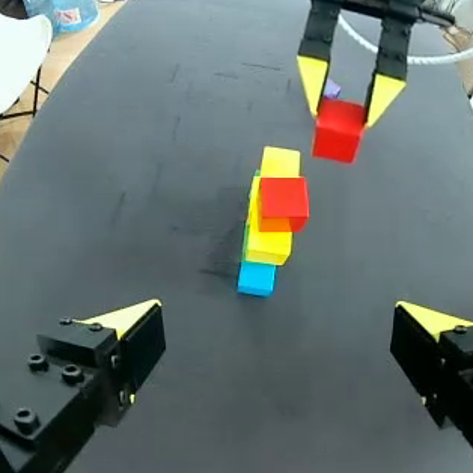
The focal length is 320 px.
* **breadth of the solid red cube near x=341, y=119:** 3.0 centimetres
